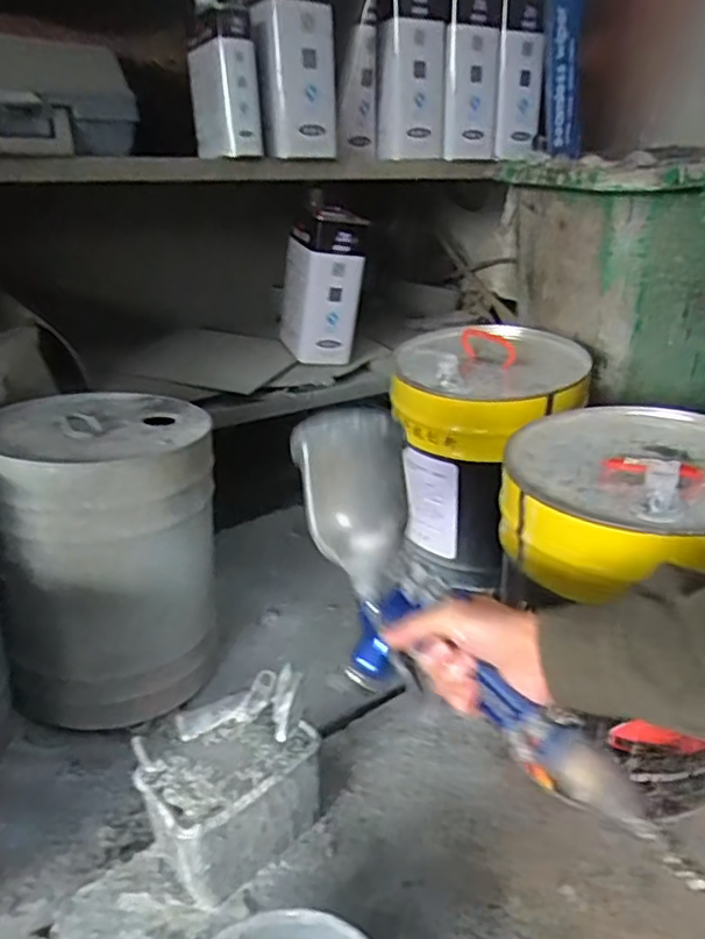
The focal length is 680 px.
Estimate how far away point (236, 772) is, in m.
0.60
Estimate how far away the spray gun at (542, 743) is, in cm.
53.7
